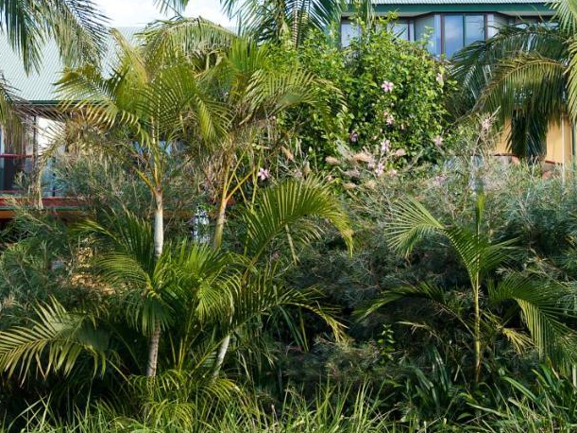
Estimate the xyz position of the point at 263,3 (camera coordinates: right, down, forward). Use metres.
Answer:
(-0.31, -2.61, 12.17)

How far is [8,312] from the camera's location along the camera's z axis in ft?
26.9

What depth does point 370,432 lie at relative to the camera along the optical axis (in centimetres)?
674

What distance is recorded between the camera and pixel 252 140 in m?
9.05

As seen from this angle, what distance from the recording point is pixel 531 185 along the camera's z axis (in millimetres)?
8700

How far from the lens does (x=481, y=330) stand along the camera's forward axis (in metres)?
8.07

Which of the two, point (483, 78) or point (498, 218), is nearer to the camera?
point (498, 218)

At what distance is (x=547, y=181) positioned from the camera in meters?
8.84

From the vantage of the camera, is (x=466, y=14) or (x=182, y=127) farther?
(x=466, y=14)

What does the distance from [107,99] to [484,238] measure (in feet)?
10.9

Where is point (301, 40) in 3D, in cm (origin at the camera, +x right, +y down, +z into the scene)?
(16, -209, 1182)

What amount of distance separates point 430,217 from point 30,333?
3079 millimetres

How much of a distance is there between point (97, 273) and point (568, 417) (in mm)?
3775

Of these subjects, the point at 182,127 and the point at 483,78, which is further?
the point at 483,78

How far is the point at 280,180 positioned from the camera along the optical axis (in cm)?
1013

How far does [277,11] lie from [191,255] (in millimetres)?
5261

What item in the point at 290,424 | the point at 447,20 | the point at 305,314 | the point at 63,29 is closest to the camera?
the point at 290,424

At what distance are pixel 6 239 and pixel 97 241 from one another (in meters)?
2.35

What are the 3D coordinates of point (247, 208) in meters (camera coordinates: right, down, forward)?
(-0.34, -0.07, 8.52)

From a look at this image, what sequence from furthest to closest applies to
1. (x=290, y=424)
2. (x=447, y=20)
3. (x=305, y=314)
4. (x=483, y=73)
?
1. (x=447, y=20)
2. (x=483, y=73)
3. (x=305, y=314)
4. (x=290, y=424)

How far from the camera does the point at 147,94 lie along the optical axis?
8047mm

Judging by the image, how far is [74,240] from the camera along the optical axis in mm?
8856

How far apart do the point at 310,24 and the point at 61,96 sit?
4046 millimetres
